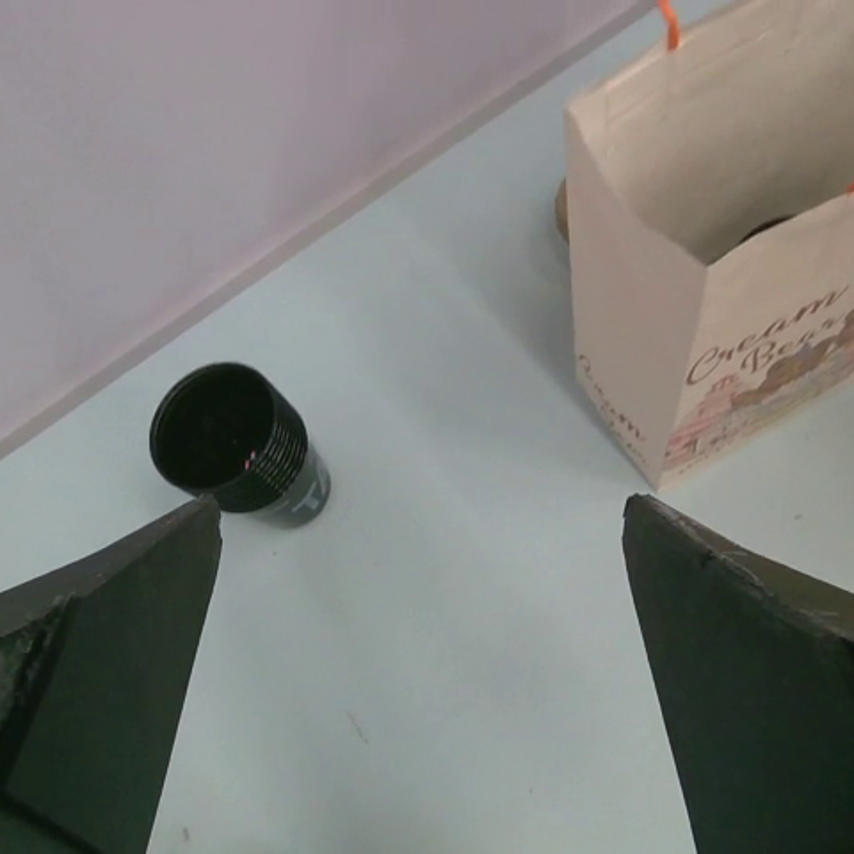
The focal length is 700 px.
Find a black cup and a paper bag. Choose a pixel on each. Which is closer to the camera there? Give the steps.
Black cup: pixel (232, 443), depth ≈ 50.1 cm
Paper bag: pixel (829, 114), depth ≈ 41.9 cm
Comparison: 41.9 < 50.1
Closer to the camera: paper bag
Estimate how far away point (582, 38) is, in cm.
70.2
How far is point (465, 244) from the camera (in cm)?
62.4
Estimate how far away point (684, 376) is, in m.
0.34
